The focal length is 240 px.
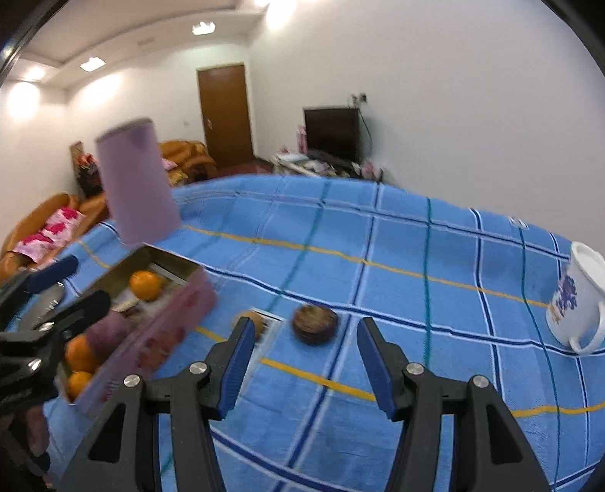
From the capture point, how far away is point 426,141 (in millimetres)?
1178

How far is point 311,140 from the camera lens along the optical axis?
82.53 inches

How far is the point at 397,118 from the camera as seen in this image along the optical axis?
1309 millimetres

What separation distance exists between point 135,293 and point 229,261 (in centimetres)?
13.2

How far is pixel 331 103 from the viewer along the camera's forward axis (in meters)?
1.85

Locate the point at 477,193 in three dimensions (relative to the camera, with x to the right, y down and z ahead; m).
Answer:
(0.932, -0.299, 0.986)

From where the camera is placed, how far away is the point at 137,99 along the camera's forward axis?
272.5cm

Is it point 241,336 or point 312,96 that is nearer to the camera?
point 241,336

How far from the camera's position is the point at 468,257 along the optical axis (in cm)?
24.9

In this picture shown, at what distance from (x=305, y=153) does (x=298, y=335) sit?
2.38 metres

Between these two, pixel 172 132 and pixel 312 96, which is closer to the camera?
pixel 312 96

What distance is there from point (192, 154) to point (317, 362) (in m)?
3.85

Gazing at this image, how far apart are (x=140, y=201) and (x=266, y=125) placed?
358.8 cm

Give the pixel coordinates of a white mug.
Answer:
(578, 301)

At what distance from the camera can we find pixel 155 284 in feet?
0.79

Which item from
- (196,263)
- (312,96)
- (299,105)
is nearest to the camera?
(196,263)

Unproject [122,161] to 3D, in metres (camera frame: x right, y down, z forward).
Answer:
(-0.294, -0.145, 0.286)

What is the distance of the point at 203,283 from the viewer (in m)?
0.22

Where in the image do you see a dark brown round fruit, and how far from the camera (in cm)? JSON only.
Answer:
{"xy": [315, 323], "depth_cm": 18.5}
